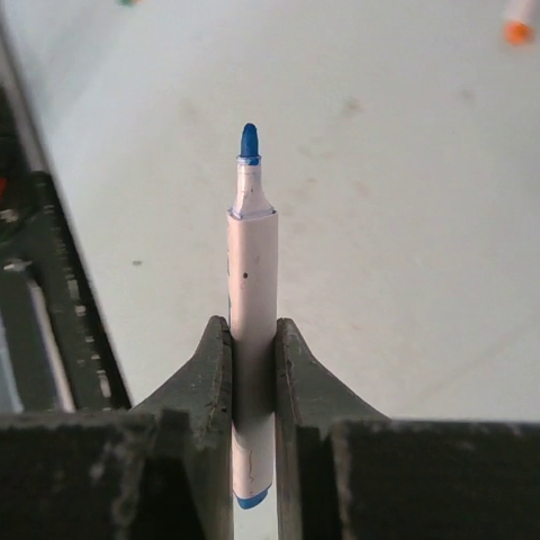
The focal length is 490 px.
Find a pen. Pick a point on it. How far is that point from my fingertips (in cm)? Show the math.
Where the fingertips would meet: at (255, 329), depth ≈ 14.9 cm
Pen: at (252, 214), depth ≈ 11.5 cm
Forward = object depth - fingertip depth = 11.5 - 14.9 = -3.4 cm
Right of the fingertips ≈ -0.1 cm
Down from the fingertips ≈ -3.1 cm
Total distance = √(forward² + right² + down²) = √((-3.4)² + (-0.1)² + (-3.1)²) = 4.6 cm
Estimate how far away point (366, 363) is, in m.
0.283
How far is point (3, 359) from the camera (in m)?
0.493
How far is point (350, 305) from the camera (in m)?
0.294
